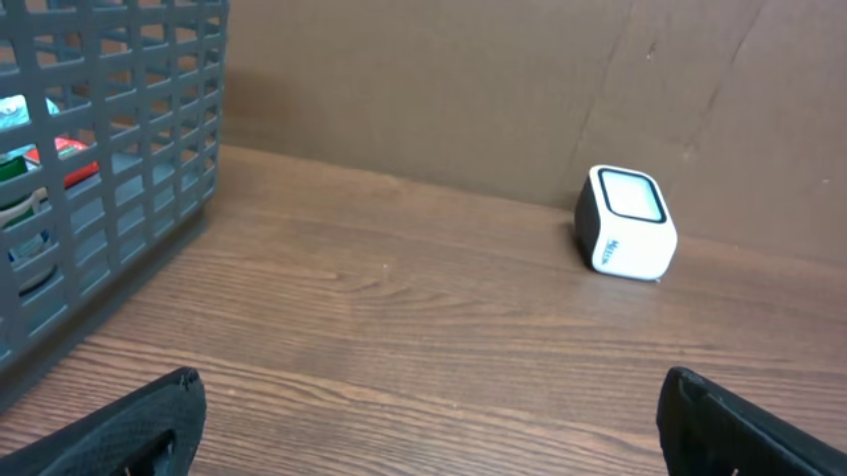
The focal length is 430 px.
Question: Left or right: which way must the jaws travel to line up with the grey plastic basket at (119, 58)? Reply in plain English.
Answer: Aligning the TCP with the grey plastic basket at (119, 58) requires a shift to the left.

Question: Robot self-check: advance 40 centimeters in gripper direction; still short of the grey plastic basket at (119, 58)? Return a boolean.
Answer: false

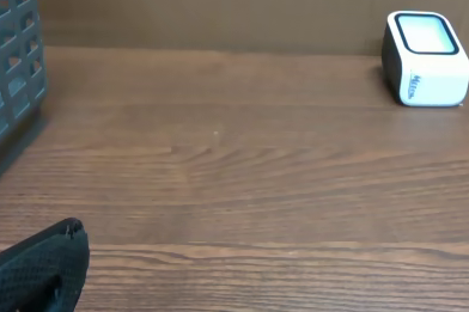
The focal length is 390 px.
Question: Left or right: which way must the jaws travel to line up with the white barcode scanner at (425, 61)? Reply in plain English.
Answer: Aligning the TCP with the white barcode scanner at (425, 61) requires a shift to the right.

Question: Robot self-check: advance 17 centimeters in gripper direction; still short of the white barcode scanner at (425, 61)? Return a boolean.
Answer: true

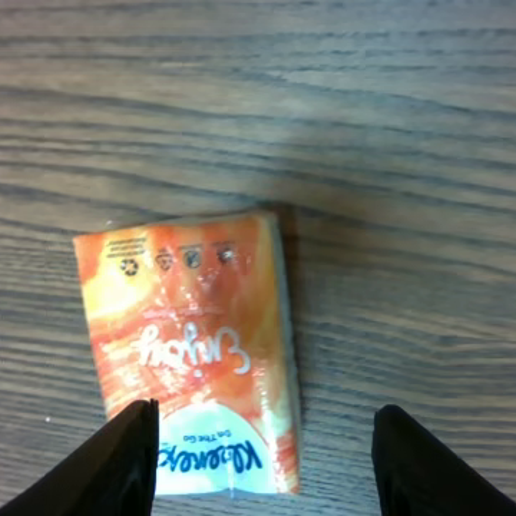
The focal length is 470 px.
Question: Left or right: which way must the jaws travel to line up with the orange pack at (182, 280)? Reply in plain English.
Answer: Aligning the TCP with the orange pack at (182, 280) requires a shift to the left.

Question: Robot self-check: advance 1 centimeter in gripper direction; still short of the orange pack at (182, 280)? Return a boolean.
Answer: true

